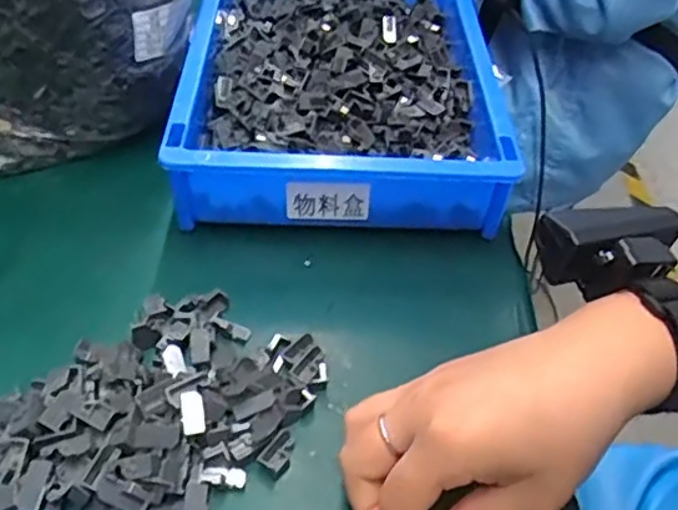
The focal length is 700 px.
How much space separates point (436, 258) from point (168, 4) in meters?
0.233

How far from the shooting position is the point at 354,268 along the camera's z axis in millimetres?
437

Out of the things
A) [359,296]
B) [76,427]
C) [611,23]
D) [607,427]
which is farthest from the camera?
[611,23]

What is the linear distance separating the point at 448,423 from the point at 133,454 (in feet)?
0.473

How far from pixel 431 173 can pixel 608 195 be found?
1.395 meters

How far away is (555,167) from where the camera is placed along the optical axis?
0.865 meters

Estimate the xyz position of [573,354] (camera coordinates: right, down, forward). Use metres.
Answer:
(0.101, 0.043, 0.294)

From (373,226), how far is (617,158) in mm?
571

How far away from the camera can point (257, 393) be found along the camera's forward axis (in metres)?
0.354

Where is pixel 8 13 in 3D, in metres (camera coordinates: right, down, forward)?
(-0.186, -0.136, 0.403)

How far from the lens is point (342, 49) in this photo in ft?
1.640

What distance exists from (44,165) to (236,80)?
142 mm

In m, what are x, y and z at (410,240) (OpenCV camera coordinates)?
(0.046, -0.010, 0.447)

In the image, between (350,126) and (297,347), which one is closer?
(297,347)

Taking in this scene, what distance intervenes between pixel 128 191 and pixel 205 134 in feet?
0.207

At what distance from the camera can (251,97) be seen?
47.8 cm

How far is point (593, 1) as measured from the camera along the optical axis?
659mm

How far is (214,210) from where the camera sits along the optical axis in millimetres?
433

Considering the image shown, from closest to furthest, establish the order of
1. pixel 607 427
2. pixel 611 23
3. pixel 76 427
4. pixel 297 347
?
1. pixel 607 427
2. pixel 76 427
3. pixel 297 347
4. pixel 611 23

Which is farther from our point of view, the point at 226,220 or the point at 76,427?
the point at 226,220

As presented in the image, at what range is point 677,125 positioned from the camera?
1.743 meters

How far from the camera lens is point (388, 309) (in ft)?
1.413

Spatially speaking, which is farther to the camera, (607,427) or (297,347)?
(297,347)
